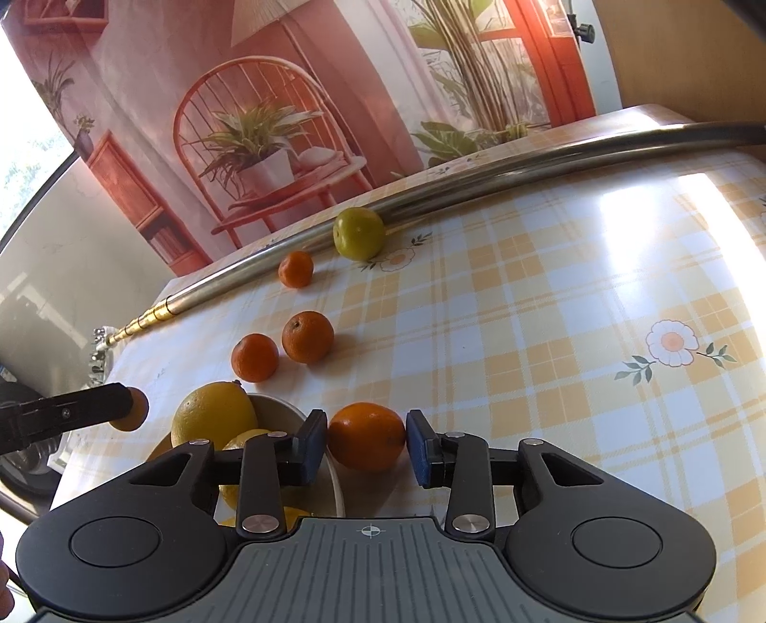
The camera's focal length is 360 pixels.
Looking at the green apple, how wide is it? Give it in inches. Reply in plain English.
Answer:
It measures about 1.7 inches.
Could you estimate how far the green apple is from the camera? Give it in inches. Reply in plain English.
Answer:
I'd estimate 11.4 inches.
